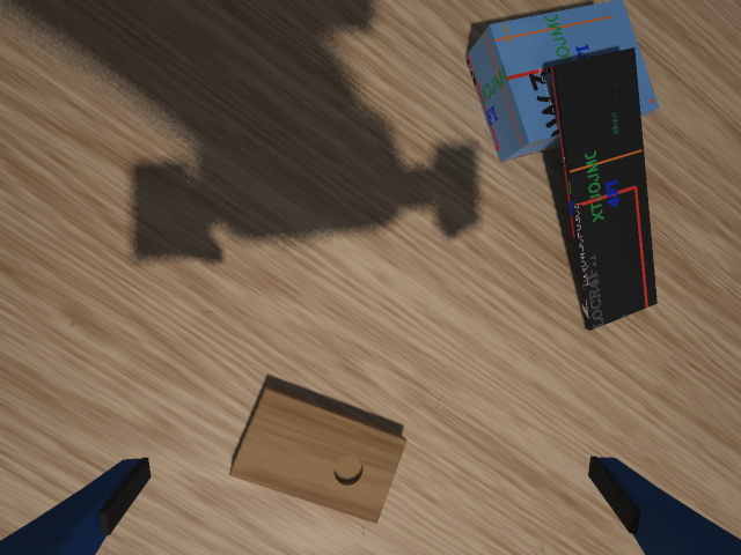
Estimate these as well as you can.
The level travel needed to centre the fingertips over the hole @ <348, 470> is 36 millimeters.
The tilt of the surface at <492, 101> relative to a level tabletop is 90 degrees.
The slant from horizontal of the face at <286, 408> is 0 degrees.
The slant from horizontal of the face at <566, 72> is 16 degrees.
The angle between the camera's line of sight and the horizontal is 77 degrees.
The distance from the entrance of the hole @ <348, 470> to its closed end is 3 millimeters.
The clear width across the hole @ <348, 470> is 13 millimeters.
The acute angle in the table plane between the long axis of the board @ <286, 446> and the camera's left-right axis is 22 degrees.
